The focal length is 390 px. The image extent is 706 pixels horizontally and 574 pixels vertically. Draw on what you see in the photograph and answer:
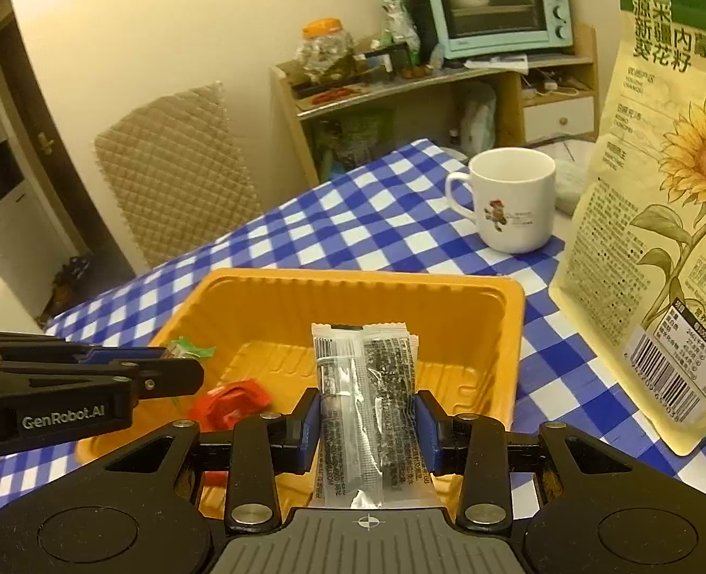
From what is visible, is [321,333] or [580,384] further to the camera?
[580,384]

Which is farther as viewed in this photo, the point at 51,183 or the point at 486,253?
the point at 51,183

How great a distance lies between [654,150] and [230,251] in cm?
47.6

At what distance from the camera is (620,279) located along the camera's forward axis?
226 mm

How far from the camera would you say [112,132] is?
0.94 meters

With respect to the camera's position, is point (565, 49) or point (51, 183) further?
point (51, 183)

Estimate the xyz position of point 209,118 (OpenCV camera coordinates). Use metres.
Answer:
(-0.410, -0.480, 1.010)

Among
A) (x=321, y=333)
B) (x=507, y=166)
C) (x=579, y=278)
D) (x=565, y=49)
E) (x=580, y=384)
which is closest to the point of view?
(x=321, y=333)

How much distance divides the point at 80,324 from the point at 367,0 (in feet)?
3.86

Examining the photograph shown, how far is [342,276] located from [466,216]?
167 mm

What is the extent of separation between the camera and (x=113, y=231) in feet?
4.05

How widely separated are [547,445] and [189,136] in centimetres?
117.1

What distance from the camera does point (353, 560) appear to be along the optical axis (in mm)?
46

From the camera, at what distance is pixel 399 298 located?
0.28 m

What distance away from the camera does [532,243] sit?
34.8 centimetres

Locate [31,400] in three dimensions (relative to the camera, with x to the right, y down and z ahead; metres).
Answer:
(-0.092, 0.031, 0.082)

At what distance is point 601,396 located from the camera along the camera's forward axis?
22.9 cm

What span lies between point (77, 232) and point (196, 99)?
246.0 cm

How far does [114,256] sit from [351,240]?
2786mm

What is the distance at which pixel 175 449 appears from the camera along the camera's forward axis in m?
0.07

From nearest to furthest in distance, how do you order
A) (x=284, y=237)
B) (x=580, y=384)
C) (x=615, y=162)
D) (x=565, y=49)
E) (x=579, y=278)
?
1. (x=615, y=162)
2. (x=580, y=384)
3. (x=579, y=278)
4. (x=284, y=237)
5. (x=565, y=49)

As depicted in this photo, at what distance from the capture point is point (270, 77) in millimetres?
1107

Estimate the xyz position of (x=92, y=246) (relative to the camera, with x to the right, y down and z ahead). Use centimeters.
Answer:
(-214.2, -35.5, 276.3)
